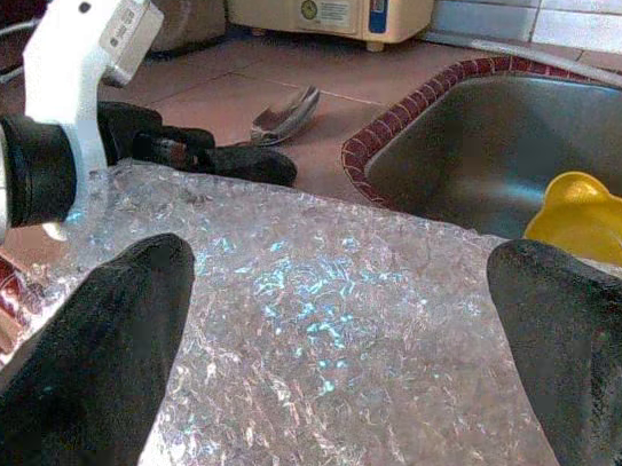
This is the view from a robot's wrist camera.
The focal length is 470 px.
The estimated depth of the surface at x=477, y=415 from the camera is 4.8in.
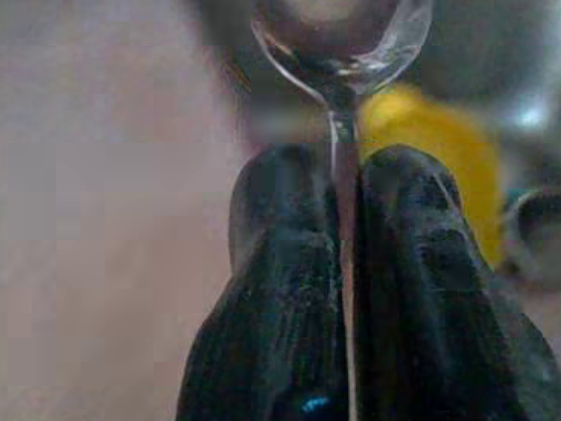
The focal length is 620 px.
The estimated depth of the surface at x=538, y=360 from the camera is 2.4in.
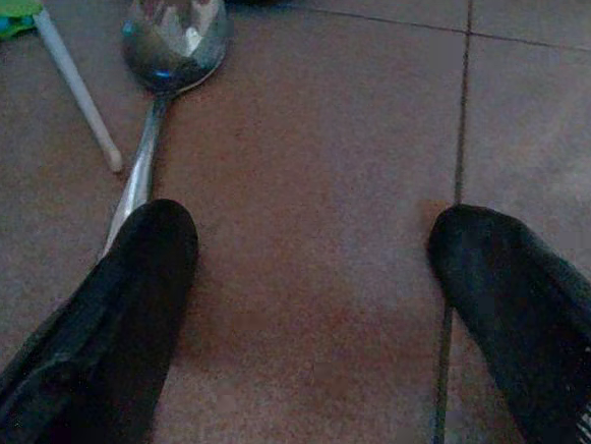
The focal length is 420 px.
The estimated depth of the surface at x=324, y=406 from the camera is 3.4in.
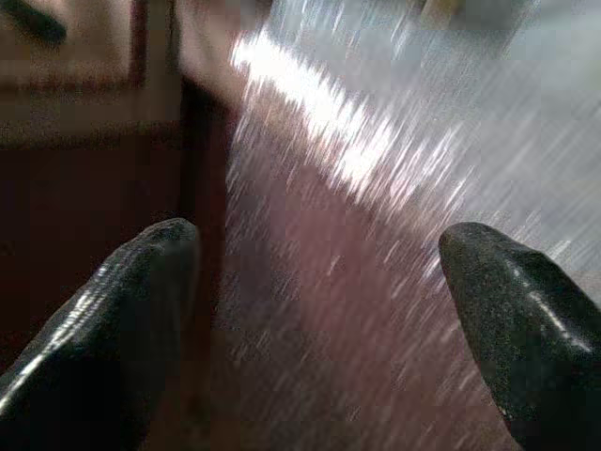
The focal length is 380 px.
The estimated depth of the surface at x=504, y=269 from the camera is 2.9in.
